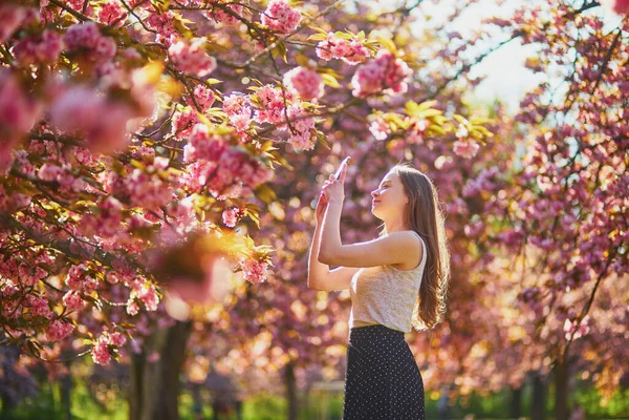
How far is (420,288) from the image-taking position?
13.5 feet

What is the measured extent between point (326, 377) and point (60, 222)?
31159 mm

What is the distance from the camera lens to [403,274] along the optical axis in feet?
12.5

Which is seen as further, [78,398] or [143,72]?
[78,398]

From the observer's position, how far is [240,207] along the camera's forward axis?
3977 millimetres

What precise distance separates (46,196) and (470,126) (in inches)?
81.3

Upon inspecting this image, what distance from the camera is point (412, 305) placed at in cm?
384

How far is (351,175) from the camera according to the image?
34.8ft

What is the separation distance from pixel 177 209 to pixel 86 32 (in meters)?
0.76

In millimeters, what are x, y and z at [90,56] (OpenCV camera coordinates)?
(-831, -570, 3000)

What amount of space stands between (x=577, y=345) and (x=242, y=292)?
7.63 metres

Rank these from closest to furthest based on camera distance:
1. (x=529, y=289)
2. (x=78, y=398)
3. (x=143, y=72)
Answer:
(x=143, y=72), (x=529, y=289), (x=78, y=398)

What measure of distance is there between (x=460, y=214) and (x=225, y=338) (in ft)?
23.0

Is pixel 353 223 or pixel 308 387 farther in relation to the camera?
pixel 308 387

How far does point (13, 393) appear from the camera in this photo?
13.5m

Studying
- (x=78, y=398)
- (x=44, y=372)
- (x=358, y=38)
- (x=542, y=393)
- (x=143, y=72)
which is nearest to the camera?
(x=143, y=72)

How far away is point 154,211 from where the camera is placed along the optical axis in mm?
3578

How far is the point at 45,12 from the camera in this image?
13.0 feet

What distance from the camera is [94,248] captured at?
4367 mm

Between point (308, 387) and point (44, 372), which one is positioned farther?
point (308, 387)

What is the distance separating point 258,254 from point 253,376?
29970mm

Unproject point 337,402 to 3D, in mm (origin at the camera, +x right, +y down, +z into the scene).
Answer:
(816, 6962, 29234)

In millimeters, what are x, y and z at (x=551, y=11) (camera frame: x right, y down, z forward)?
(1873, -1567, 6371)
